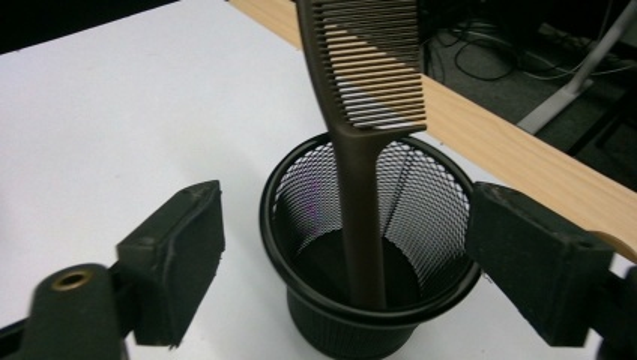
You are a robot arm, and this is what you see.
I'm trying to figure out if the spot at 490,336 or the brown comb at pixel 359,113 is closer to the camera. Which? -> brown comb at pixel 359,113
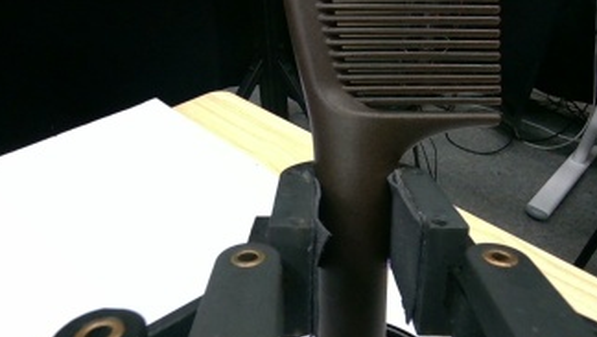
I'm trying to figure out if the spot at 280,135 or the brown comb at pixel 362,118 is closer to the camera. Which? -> brown comb at pixel 362,118
